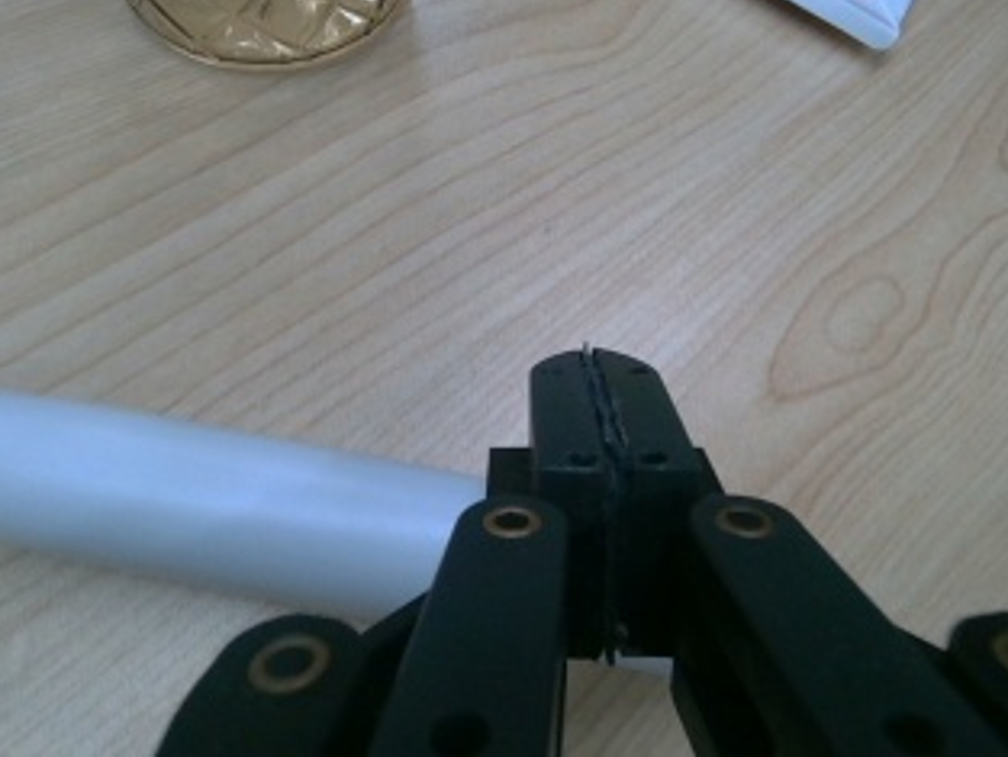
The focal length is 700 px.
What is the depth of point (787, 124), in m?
0.176
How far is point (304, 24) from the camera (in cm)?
15.9
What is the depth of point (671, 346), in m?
0.146
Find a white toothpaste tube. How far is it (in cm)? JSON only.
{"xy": [301, 523], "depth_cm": 9.4}
